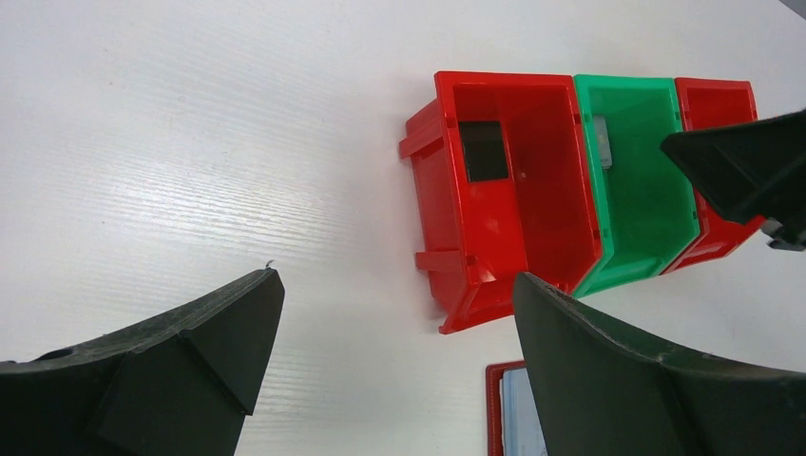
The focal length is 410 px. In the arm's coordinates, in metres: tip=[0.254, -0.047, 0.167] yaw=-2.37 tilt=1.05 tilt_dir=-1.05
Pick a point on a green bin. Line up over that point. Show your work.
Green bin: pixel (628, 104)
Spot straight below the gripper: (315, 276)
Offset right in the picture ≈ 0.277 m
Offset up in the picture ≈ 0.160 m
Picture right, in the arm's axes = (cos(yaw), sin(yaw)) = (cos(-2.37), sin(-2.37)) = (-0.717, -0.697)
Picture up, in the arm's axes = (-sin(yaw), cos(yaw)) = (0.697, -0.717)
Move = offset right × picture right + offset up × picture up = 0.277 × (-0.717, -0.697) + 0.160 × (0.697, -0.717) = (-0.087, -0.308) m
Goal = tip + move = (0.254, -0.047) + (-0.087, -0.308) = (0.167, -0.355) m
Distance to move = √((-0.087)² + (-0.308)²) = 0.320 m
Already lined up (within 0.02 m)? 0.320 ≥ 0.02, so no
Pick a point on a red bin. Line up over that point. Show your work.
Red bin: pixel (493, 142)
Spot straight below the gripper: (315, 276)
Offset right in the picture ≈ 0.153 m
Offset up in the picture ≈ 0.119 m
Picture right, in the arm's axes = (cos(yaw), sin(yaw)) = (cos(-2.37), sin(-2.37)) = (-0.717, -0.697)
Picture up, in the arm's axes = (-sin(yaw), cos(yaw)) = (0.697, -0.717)
Move = offset right × picture right + offset up × picture up = 0.153 × (-0.717, -0.697) + 0.119 × (0.697, -0.717) = (-0.027, -0.192) m
Goal = tip + move = (0.254, -0.047) + (-0.027, -0.192) = (0.227, -0.239) m
Distance to move = √((-0.027)² + (-0.192)²) = 0.194 m
Already lined up (within 0.02 m)? 0.194 ≥ 0.02, so no
